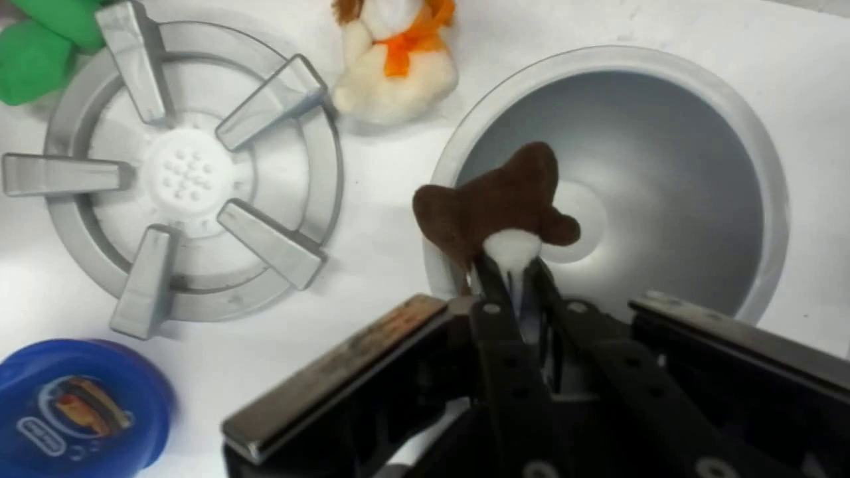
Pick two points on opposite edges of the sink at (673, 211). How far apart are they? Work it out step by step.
Physical size ≈ 14.8 cm
Opposite edges: (511, 75), (772, 295)
Size in the image = √((772 − 511)² + (295 − 75)²) = 341 px
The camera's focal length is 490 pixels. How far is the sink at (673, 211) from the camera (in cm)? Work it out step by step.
Distance from the camera = focal length × physical size ÷ size in the image = 490 × 14.8 ÷ 341 = 21.3 cm
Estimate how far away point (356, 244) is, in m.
0.234
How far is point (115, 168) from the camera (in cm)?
20.5
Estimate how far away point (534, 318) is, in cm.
14.4
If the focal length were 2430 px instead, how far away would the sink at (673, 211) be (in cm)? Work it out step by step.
Distance from the camera = focal length × physical size ÷ size in the image = 2430 × 14.8 ÷ 341 = 105.5 cm
